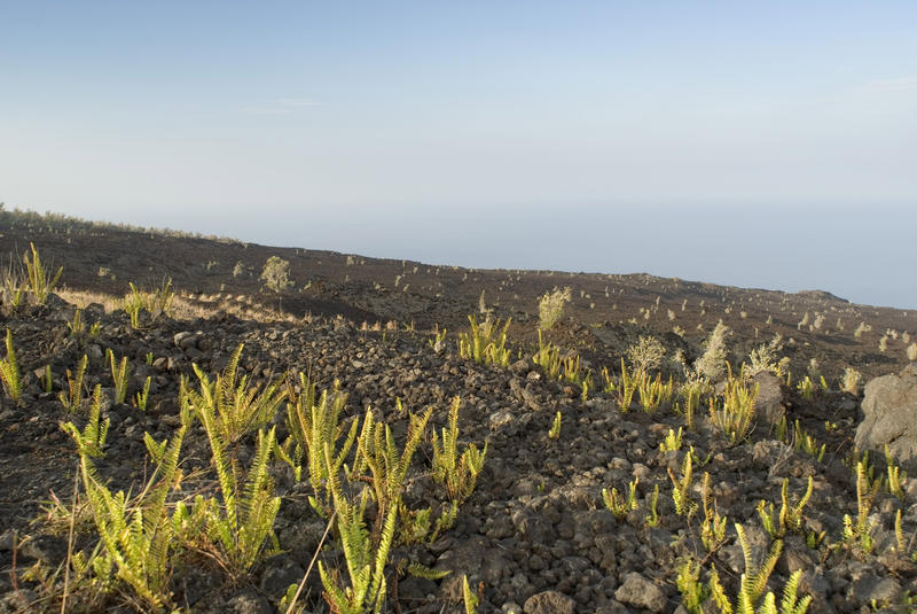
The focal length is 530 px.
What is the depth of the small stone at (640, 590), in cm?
217.0
